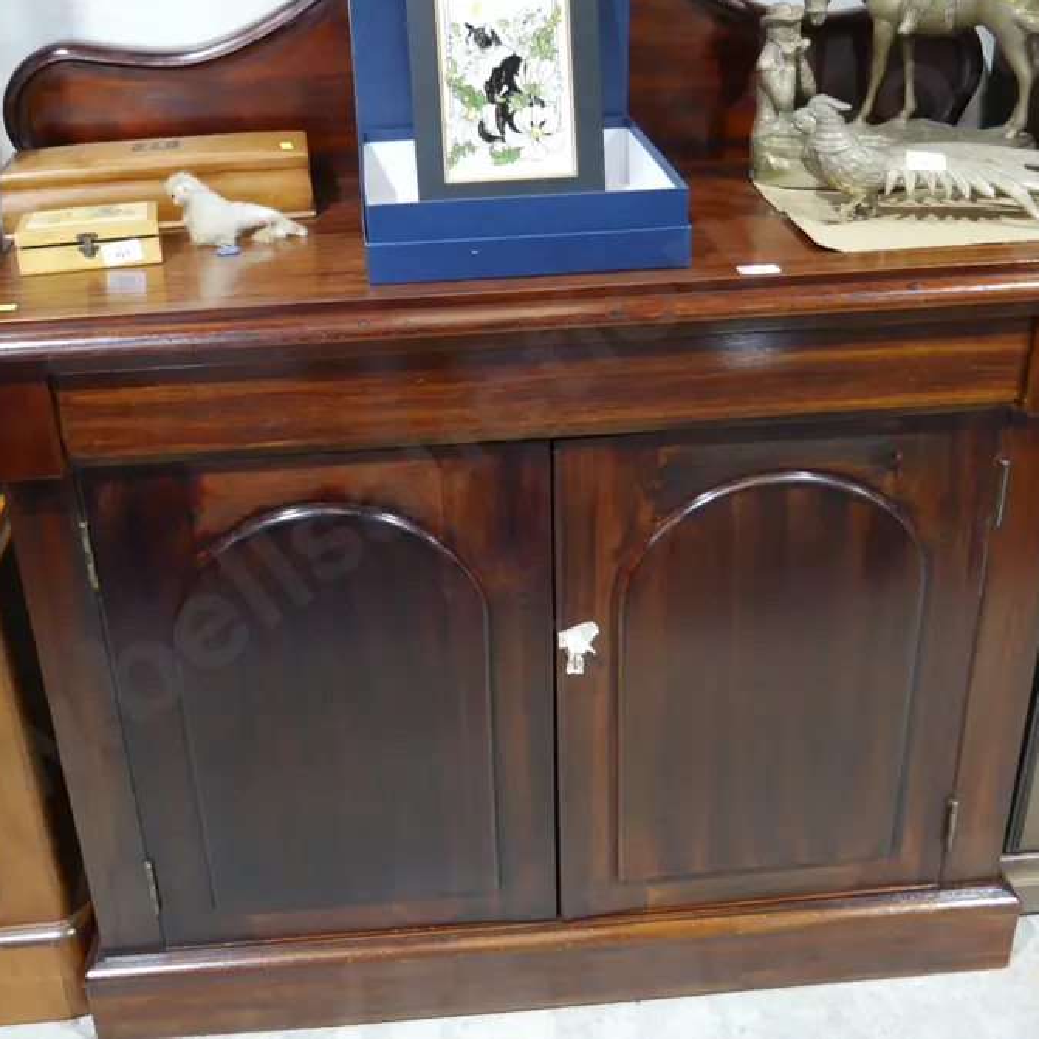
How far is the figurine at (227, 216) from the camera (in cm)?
131.5
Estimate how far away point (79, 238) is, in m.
1.284
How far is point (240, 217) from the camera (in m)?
1.284
